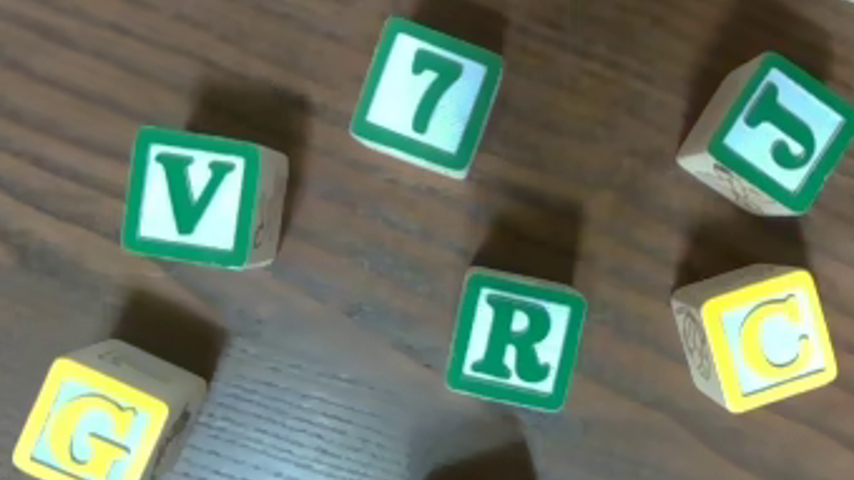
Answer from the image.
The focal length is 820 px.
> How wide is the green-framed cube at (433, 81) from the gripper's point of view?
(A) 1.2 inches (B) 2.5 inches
(A) 1.2 inches
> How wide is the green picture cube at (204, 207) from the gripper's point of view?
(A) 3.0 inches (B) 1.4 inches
(B) 1.4 inches
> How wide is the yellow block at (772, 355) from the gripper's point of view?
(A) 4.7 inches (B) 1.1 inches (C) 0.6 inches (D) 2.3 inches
(B) 1.1 inches
